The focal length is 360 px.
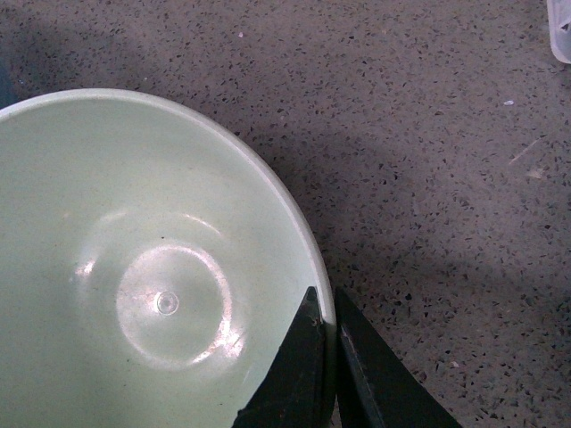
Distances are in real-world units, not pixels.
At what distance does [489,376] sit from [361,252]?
7.0 cm

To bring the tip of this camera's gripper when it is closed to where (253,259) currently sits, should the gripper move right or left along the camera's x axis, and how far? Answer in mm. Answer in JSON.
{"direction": "left", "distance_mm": 20}

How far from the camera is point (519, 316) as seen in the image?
0.480ft

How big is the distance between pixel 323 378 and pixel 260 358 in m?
0.054

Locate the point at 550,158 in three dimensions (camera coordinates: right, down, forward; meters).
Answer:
(0.125, -0.029, 0.166)

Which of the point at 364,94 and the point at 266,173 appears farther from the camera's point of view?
the point at 364,94

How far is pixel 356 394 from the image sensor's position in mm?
69

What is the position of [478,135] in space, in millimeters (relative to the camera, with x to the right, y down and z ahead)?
(94, -40, 172)

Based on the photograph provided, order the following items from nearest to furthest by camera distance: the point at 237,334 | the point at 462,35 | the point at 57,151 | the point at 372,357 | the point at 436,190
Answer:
1. the point at 372,357
2. the point at 57,151
3. the point at 237,334
4. the point at 436,190
5. the point at 462,35

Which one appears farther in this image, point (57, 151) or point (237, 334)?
point (237, 334)

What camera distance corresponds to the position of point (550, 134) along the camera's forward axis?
0.558 feet

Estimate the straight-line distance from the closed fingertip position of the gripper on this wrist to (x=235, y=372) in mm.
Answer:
54

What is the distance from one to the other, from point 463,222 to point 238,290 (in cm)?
10.4

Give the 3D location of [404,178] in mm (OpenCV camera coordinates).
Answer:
(56, -19, 167)

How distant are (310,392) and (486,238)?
0.421ft

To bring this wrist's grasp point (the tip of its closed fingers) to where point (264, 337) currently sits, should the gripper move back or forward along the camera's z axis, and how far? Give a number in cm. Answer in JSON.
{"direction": "forward", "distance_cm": 2.9}

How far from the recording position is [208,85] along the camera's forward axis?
7.43 inches

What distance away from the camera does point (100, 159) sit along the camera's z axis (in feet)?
0.396

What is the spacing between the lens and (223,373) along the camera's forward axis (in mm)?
134

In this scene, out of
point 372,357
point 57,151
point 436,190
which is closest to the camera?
point 372,357

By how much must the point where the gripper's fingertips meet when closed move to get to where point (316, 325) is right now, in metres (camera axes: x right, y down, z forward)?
(-0.001, 0.002, -0.019)

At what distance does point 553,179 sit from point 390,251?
8.5cm

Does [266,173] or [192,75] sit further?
[192,75]

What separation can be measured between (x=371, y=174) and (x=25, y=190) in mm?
139

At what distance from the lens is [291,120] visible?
17.9 cm

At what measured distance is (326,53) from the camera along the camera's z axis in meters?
0.191

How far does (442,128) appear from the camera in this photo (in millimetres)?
174
